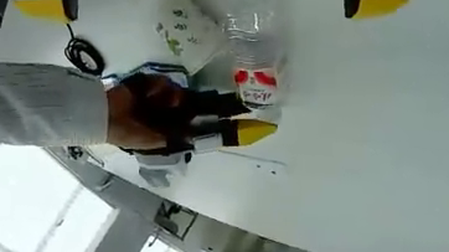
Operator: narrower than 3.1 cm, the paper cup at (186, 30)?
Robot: no
